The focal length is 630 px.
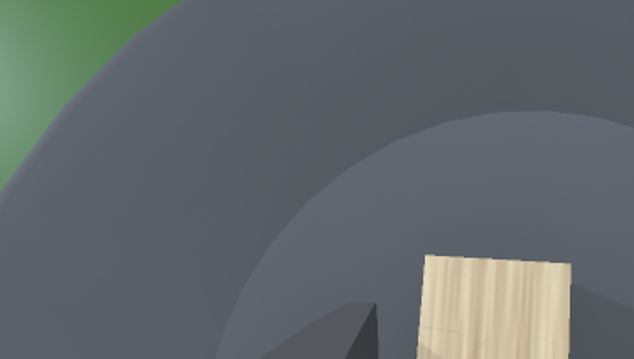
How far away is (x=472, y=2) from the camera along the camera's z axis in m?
0.159

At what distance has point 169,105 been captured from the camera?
0.551ft

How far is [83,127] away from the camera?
16.9cm

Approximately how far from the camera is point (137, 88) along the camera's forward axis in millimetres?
169

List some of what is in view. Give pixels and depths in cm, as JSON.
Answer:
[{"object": "block", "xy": [493, 351], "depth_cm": 12.1}, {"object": "plate", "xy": [547, 140], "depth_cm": 15.2}]

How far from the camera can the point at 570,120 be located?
151 mm

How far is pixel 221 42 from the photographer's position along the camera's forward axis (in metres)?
0.169

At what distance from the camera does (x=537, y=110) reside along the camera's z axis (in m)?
0.154

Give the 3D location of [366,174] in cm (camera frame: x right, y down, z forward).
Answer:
(1.3, -0.1, 16.2)

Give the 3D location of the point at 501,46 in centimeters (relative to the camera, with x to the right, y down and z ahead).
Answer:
(4.8, -3.5, 15.7)

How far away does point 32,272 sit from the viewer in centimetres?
16.3
